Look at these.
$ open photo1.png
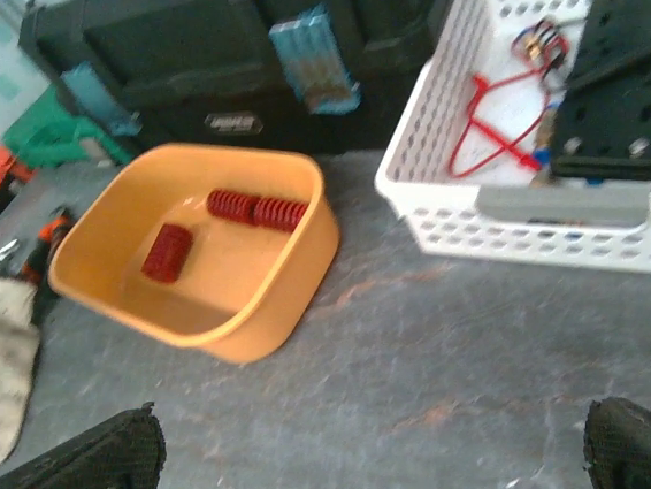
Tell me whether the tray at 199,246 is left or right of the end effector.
I'm going with left.

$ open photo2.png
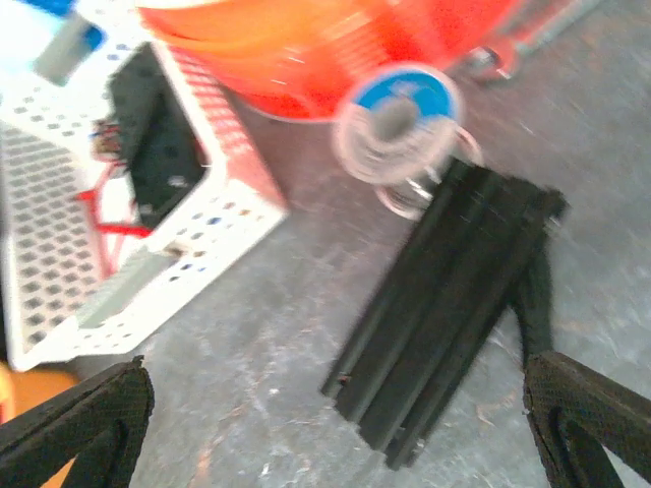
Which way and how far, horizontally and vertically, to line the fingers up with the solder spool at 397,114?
Approximately 33 millimetres right and 41 millimetres up.

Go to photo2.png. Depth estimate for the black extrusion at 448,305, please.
Estimated at 190 millimetres.

